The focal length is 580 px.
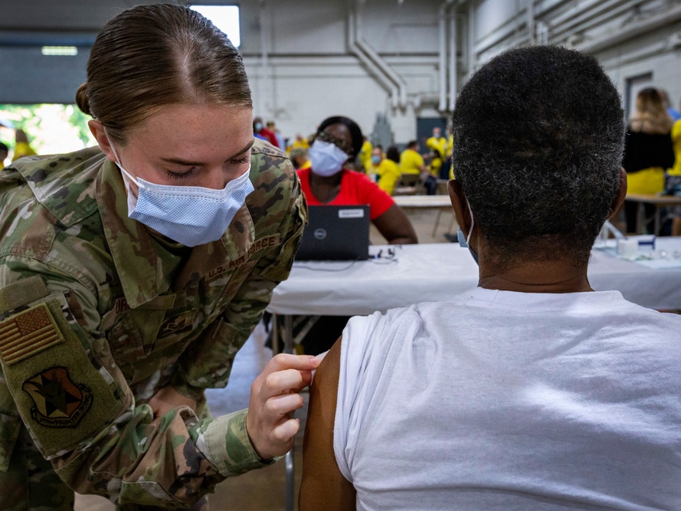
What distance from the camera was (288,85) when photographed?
13.7m

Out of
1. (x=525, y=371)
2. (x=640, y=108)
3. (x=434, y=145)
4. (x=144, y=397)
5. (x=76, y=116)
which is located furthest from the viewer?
(x=76, y=116)

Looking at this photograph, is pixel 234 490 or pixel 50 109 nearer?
pixel 234 490

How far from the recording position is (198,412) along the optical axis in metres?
1.35

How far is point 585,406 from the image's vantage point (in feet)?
2.02

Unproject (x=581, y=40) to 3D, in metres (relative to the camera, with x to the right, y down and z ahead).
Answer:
(3.86, -3.44, 9.27)

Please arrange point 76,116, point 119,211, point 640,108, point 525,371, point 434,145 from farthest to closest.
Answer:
point 76,116 → point 434,145 → point 640,108 → point 119,211 → point 525,371

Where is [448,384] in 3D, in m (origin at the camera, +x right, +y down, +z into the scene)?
(0.12, 0.14, 0.64)

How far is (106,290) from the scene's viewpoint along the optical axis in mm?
967

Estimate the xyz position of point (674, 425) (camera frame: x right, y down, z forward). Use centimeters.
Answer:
(35, 18, 61)

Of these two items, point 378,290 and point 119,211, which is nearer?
point 119,211

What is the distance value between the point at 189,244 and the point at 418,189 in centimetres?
687

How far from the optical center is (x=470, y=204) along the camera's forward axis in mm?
734

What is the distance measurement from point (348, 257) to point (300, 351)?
49 centimetres

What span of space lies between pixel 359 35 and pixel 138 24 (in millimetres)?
13582

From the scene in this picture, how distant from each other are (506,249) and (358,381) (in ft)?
0.80

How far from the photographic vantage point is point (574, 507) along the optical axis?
63 cm

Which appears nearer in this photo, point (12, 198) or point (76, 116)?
point (12, 198)

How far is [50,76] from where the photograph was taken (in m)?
12.4

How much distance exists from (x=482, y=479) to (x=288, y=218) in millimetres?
764

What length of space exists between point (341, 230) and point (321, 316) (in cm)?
39

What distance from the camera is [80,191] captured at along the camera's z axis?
989 mm

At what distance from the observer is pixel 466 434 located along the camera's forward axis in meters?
0.63
